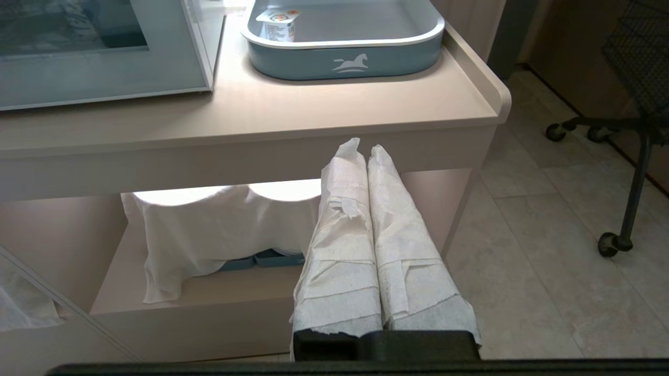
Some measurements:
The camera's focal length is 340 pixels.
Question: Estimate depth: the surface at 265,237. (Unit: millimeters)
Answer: It's roughly 785 millimeters from the lens.

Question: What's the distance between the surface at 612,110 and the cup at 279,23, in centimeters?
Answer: It comes to 198.1 centimeters.

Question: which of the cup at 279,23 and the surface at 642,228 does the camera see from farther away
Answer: That's the surface at 642,228.

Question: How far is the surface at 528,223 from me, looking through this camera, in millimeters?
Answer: 1456 millimeters or so.

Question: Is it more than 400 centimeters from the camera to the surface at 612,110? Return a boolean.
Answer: false

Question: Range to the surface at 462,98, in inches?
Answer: Roughly 20.0 inches from the viewpoint.

